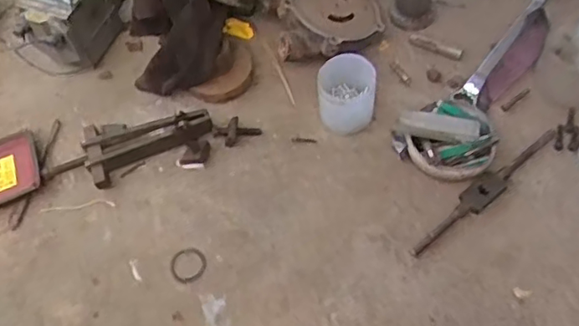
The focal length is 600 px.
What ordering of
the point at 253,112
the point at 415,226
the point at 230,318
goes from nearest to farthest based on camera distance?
the point at 230,318 < the point at 415,226 < the point at 253,112

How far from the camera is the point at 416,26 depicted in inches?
42.78

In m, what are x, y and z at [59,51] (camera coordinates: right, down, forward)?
(-0.392, -0.190, 1.018)

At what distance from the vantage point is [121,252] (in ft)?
2.938

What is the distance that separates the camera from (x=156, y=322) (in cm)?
84.1

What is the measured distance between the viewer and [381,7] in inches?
41.94

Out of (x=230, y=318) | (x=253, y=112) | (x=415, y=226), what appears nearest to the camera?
(x=230, y=318)

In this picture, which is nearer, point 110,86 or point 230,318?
point 230,318

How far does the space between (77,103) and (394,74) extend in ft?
1.834

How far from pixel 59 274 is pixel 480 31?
824 mm

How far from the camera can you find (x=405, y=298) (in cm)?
86.3

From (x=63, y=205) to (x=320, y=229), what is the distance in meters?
0.404

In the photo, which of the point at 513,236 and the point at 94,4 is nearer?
the point at 513,236

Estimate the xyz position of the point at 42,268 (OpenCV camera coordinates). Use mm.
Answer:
(-366, 157, 885)

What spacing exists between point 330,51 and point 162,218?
38.7 cm

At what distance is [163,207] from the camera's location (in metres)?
0.932

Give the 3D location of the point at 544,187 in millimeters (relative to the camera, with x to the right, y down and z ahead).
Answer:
(416, 40, 976)

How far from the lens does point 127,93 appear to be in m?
1.033

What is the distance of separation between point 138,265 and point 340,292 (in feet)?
0.984

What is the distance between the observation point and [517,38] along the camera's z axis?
3.568ft

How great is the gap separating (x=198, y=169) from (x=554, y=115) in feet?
2.020

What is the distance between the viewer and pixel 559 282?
0.879 m

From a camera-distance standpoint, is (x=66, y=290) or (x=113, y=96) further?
(x=113, y=96)
